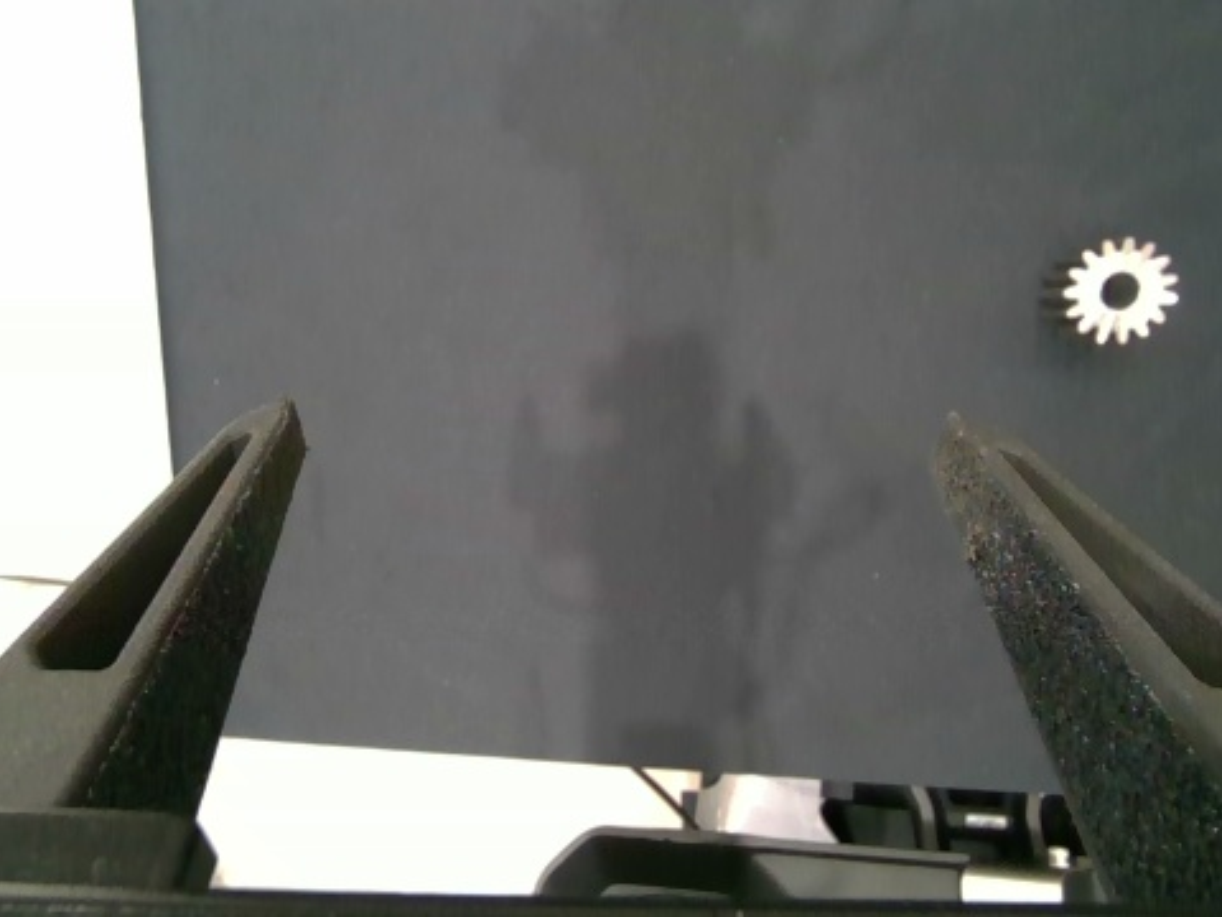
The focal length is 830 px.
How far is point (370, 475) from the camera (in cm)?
41.7
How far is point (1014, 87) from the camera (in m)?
0.347
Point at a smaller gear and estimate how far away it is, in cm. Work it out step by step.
Pixel: (1118, 294)
Edges: (1085, 332), (1155, 248)
Size in the image = √((1155 − 1085)² + (332 − 248)²) = 109 px
True size ≈ 4.2 cm
Distance = focal length × true size ÷ size in the image = 830 × 4.2 ÷ 109 = 32.0 cm
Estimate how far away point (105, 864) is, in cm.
5.8
